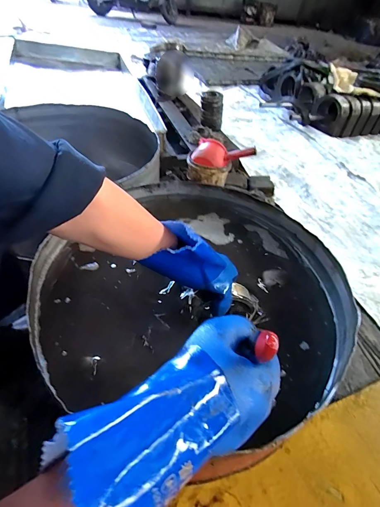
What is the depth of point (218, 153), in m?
1.18
